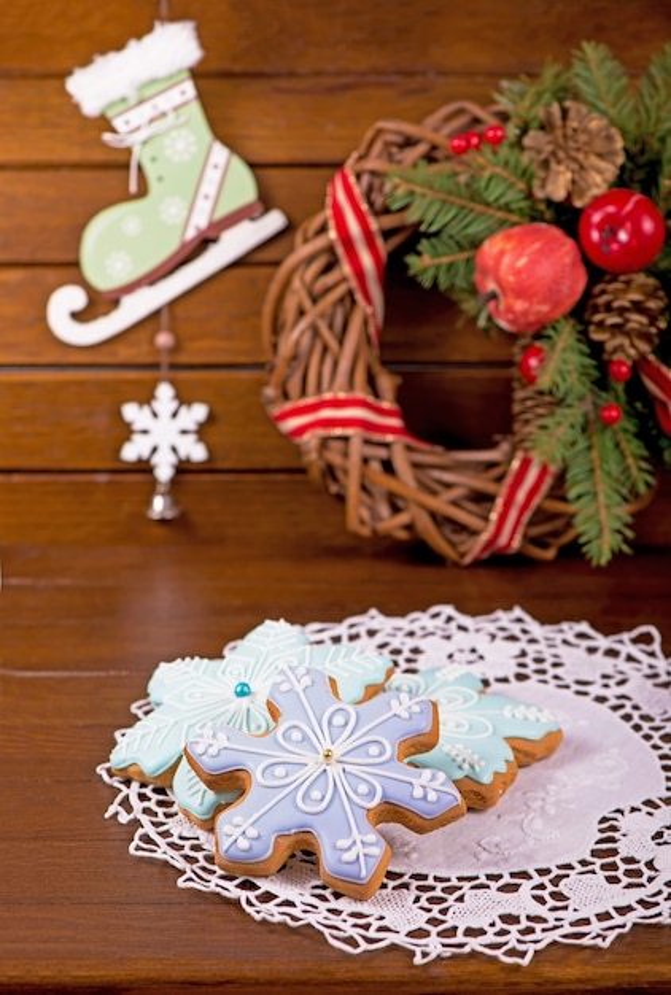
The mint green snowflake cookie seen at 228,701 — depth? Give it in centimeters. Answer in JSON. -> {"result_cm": 78}
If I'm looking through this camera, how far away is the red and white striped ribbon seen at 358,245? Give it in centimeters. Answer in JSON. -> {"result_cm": 96}
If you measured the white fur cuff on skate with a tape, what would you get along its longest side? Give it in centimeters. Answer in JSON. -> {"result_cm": 7}
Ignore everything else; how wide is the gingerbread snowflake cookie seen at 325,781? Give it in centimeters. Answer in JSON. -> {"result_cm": 9}
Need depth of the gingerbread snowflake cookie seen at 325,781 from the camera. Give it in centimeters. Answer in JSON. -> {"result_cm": 73}
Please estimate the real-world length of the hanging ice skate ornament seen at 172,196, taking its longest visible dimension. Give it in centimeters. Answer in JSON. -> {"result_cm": 15}
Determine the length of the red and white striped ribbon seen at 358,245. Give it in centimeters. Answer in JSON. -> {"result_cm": 9}
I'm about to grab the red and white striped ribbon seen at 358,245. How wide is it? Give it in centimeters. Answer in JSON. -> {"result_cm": 2}
